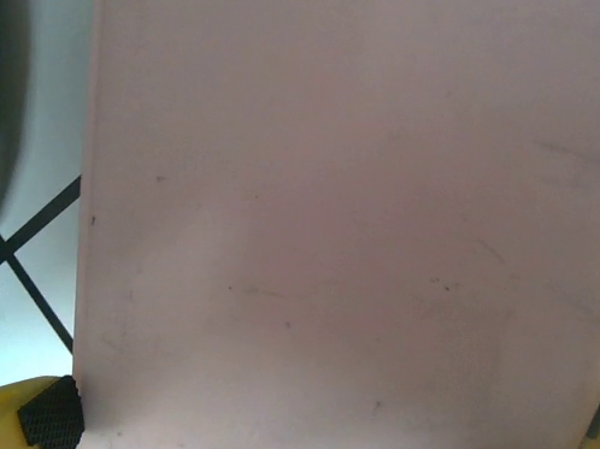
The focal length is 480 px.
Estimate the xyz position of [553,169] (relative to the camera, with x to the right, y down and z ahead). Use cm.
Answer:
(3.7, -0.8, 6.9)

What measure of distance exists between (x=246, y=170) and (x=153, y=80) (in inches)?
0.79

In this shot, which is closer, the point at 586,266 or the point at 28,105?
the point at 586,266

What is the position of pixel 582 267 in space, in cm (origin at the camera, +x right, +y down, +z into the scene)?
(4.3, 0.7, 7.2)

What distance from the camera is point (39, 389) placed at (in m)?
0.083

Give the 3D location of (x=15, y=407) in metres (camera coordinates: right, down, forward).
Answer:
(-0.046, 0.029, 0.075)

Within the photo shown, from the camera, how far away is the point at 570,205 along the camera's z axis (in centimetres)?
7.0

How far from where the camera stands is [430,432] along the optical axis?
8.2 cm

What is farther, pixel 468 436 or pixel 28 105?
pixel 28 105

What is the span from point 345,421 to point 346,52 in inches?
2.44

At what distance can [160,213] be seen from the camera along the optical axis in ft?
0.260

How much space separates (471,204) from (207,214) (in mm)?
41

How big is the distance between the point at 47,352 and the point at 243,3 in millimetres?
113

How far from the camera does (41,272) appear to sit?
0.127m

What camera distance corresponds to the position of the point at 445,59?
0.067m

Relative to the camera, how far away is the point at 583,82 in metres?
0.066

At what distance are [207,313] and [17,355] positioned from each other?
89 mm

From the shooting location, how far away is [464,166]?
0.071 m

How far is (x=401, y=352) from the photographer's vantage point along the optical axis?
0.260ft

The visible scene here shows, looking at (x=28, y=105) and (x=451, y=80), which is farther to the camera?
(x=28, y=105)

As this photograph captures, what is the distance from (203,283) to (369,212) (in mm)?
31
